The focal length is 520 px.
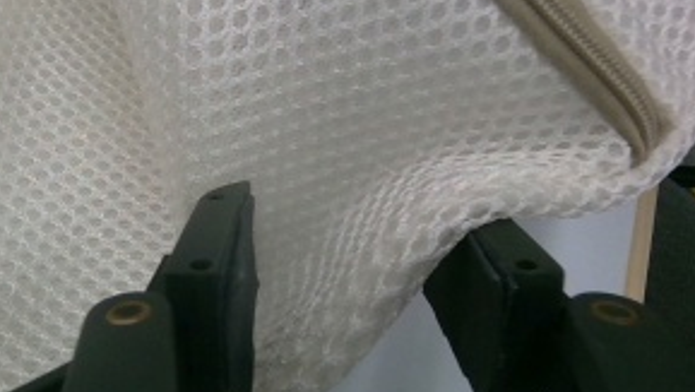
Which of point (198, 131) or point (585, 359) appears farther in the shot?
point (198, 131)

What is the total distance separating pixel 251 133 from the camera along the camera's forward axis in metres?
0.11

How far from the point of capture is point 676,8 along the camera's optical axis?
3.97 inches

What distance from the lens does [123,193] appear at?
0.12 metres

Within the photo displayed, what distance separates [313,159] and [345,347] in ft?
0.13

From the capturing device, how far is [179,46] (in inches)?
4.22

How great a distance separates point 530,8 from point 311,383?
76 mm

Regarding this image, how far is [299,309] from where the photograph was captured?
10.0cm

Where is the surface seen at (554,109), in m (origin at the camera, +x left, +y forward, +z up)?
(-0.037, 0.099, 0.016)

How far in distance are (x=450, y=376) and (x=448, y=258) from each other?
2.60 inches

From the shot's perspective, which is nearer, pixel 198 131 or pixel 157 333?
pixel 157 333

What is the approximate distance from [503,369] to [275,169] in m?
0.06

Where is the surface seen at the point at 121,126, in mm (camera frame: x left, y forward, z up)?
(62, 138, 19)

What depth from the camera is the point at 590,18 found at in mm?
96

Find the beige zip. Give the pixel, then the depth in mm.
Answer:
(551, 13), 95 mm

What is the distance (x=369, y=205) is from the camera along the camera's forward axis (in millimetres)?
106

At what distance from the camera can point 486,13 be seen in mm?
96

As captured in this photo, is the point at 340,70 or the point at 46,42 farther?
the point at 46,42
